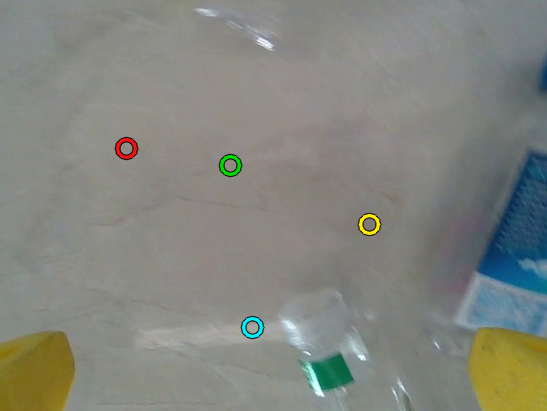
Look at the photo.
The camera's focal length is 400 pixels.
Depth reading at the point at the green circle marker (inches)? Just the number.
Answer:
10.1
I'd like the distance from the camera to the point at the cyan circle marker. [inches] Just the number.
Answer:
10.8
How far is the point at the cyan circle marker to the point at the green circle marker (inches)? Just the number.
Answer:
4.4
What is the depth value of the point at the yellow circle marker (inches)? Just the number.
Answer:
9.8
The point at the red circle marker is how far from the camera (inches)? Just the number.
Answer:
10.5
